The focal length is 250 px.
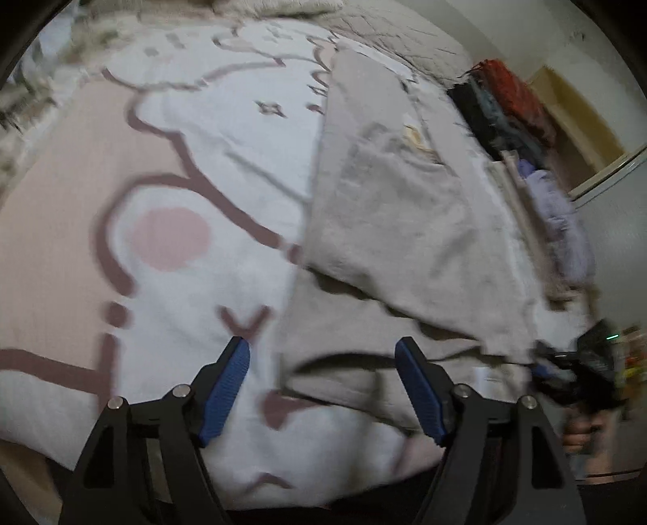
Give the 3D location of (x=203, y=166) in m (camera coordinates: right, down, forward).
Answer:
(-0.081, -0.075, 0.146)

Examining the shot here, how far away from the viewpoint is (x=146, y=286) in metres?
0.100

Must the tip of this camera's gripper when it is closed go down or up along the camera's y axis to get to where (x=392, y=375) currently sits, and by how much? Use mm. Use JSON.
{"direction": "down", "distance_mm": 25}

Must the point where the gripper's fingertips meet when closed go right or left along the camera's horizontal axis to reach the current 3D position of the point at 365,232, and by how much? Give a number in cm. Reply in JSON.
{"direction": "right", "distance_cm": 3.2}

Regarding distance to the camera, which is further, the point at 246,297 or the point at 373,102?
the point at 373,102

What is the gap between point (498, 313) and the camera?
0.670ft

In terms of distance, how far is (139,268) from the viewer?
0.100 metres

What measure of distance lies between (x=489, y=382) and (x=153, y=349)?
0.255 meters

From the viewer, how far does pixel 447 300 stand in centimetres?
17.8

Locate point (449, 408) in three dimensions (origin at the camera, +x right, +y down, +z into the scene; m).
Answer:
(0.042, 0.043, 0.064)

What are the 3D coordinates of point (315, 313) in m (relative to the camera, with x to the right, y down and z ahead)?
(-0.003, 0.021, 0.135)

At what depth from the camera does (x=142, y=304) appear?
0.095m

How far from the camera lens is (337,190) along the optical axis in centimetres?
18.1

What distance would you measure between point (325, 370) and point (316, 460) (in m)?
0.052

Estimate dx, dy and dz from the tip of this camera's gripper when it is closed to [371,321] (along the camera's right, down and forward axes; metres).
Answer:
(0.030, -0.007, 0.014)

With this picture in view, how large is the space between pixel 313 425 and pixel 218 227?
12.1 cm

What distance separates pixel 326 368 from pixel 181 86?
0.965 feet

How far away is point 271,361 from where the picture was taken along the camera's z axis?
0.379 feet

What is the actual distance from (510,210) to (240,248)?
1.640 ft

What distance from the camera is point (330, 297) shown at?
0.142m

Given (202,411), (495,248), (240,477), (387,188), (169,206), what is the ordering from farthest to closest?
1. (495,248)
2. (387,188)
3. (169,206)
4. (240,477)
5. (202,411)

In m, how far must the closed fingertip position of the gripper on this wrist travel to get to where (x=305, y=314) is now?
0.016

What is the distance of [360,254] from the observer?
16.3 centimetres

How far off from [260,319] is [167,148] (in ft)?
0.465

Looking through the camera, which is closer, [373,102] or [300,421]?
[300,421]

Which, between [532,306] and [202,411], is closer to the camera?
[202,411]

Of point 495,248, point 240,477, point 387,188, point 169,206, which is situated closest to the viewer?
point 240,477
